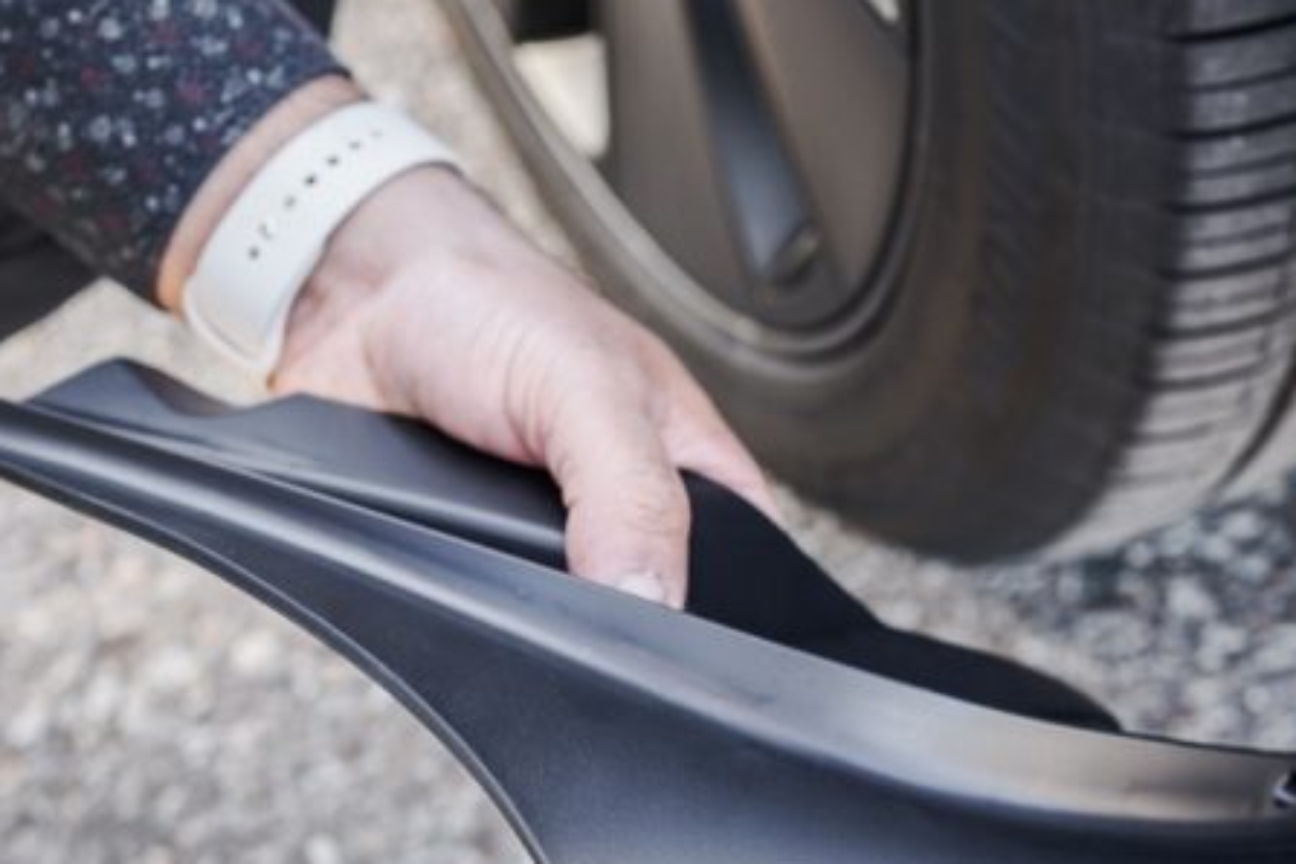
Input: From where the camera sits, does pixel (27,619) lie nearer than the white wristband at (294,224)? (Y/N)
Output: N
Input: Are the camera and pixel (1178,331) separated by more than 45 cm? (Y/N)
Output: Y
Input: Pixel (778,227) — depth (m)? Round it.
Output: 1.00
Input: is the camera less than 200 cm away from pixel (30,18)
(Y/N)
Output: Y
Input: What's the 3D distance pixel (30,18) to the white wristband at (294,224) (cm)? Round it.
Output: 7
